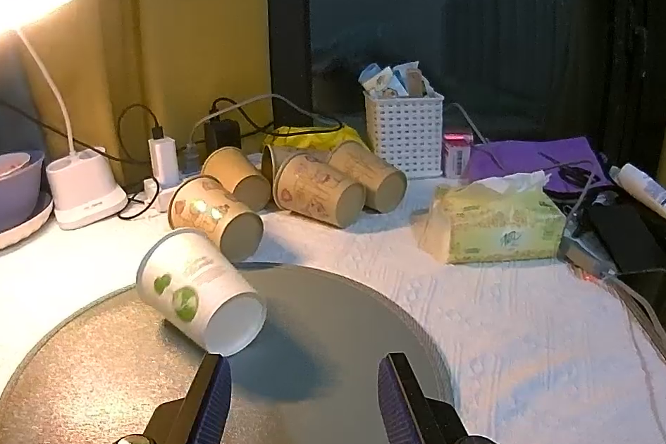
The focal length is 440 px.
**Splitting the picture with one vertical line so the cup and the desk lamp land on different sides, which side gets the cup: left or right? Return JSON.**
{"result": "right"}

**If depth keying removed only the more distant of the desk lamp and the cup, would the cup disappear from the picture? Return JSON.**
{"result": "no"}

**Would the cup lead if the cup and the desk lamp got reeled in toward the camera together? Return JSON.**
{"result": "yes"}

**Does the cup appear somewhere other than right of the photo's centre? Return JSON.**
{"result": "yes"}

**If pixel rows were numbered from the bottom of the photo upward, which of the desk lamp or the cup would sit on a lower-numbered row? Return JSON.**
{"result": "the cup"}

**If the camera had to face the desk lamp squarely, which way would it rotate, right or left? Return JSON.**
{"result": "left"}

